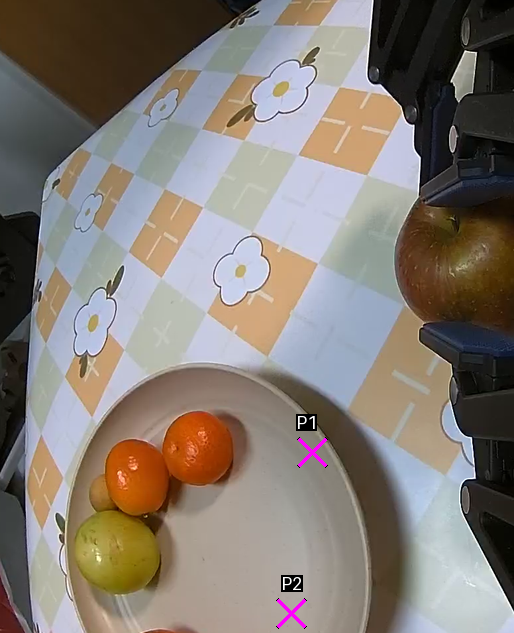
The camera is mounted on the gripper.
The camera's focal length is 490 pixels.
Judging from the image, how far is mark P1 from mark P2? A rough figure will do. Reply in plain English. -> Going straight from mark P1 to mark P2 covers 8 centimetres.
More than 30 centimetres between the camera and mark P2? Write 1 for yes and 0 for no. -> 0
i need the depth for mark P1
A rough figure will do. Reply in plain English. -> The photo places mark P1 at a depth of 21 centimetres.
